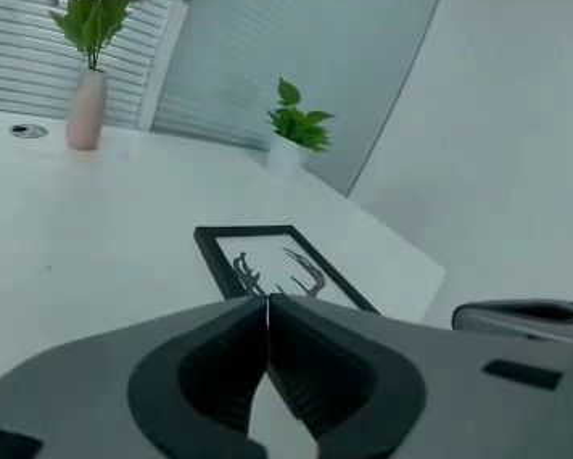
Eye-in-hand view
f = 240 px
Operator: Is the distance from the camera to point x=298, y=224 smaller than the distance from the camera to point x=203, y=337?
a: No b: Yes
Robot: a
Operator: In this picture, how far from the camera is point x=218, y=300?
a: 20.8 cm b: 37.7 cm c: 11.4 cm
Robot: a
Operator: Out of point x=97, y=311 and point x=308, y=81, which is closer in?
a: point x=97, y=311 b: point x=308, y=81
Robot: a
Operator: Quick one: point x=232, y=161 or point x=333, y=326, which is farther out from the camera?
a: point x=333, y=326 b: point x=232, y=161
Robot: b
